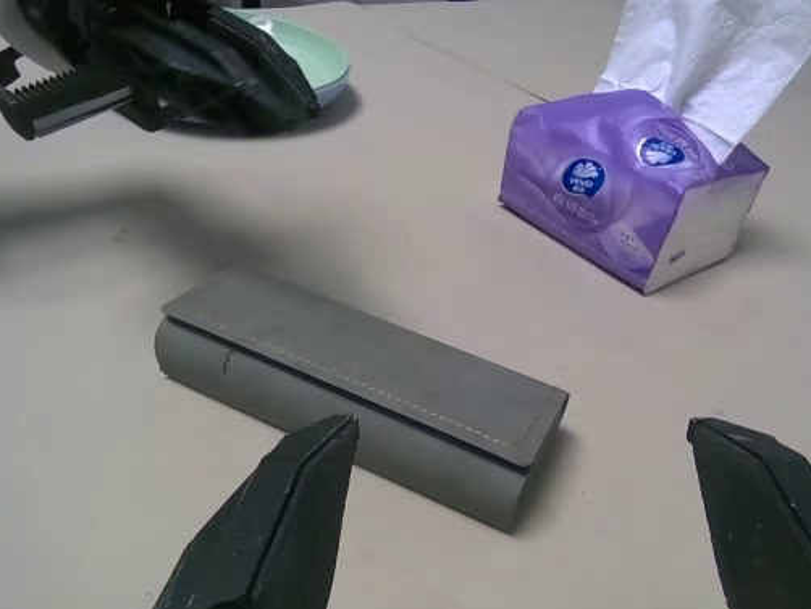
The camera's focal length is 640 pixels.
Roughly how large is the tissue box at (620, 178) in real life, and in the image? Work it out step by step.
True size ≈ 15.0 cm
Edge pixels: (516, 121), (734, 241)
Apparent size = √((734 − 516)² + (241 − 121)²) = 249 px
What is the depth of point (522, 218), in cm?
40.0
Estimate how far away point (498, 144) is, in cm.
48.7
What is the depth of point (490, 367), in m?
0.243
